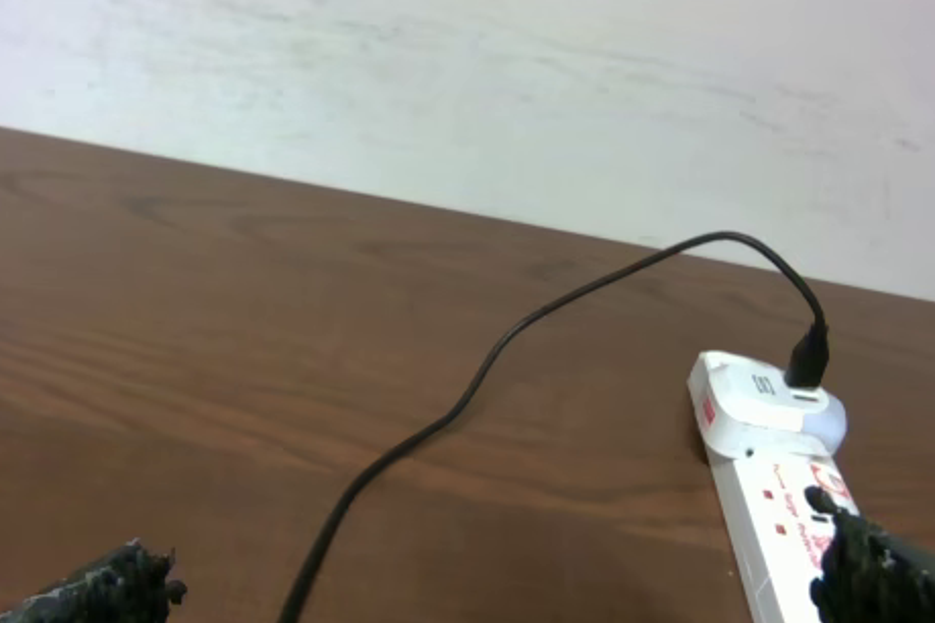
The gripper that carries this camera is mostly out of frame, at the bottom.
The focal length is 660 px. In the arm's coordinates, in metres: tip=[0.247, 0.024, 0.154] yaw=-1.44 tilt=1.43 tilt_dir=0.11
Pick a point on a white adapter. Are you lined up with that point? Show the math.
White adapter: at (771, 426)
Spot straight below the gripper: below the picture
Offset right in the picture ≈ 0.162 m
Offset up in the picture ≈ 0.196 m
Picture right, in the arm's axes = (cos(yaw), sin(yaw)) = (cos(-1.44), sin(-1.44)) = (0.130, -0.991)
Picture up, in the arm's axes = (-sin(yaw), cos(yaw)) = (0.991, 0.130)
Move = offset right × picture right + offset up × picture up = 0.162 × (0.130, -0.991) + 0.196 × (0.991, 0.130) = (0.215, -0.135) m
Goal = tip + move = (0.247, 0.024) + (0.215, -0.135) = (0.462, -0.111) m
Length of the move = √(0.215² + (-0.135)²) = 0.254 m
Lined up (within 0.02 m)? 0.254 ≥ 0.02, so no
